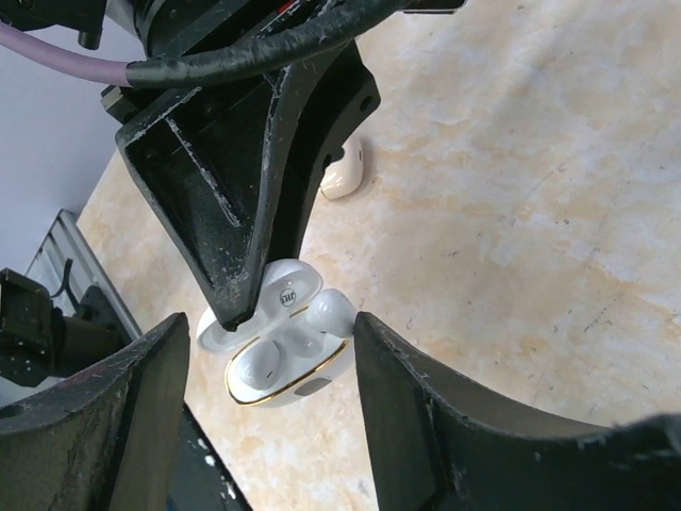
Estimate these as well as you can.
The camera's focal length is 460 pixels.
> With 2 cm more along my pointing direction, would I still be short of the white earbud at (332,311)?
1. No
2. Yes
1.
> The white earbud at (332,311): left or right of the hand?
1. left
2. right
2.
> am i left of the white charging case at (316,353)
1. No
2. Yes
2.
